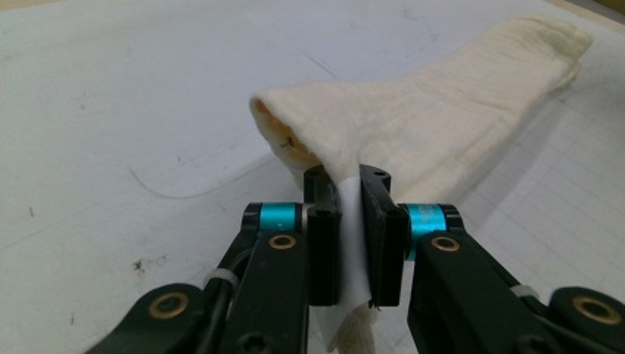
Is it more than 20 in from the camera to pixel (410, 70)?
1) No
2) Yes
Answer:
1
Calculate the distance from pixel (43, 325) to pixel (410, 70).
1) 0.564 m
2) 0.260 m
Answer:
2
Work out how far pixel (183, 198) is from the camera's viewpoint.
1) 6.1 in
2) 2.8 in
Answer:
1
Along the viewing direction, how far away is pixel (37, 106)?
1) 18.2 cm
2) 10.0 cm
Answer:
1
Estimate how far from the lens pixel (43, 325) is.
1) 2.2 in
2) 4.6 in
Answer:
2
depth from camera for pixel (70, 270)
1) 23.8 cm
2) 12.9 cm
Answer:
2
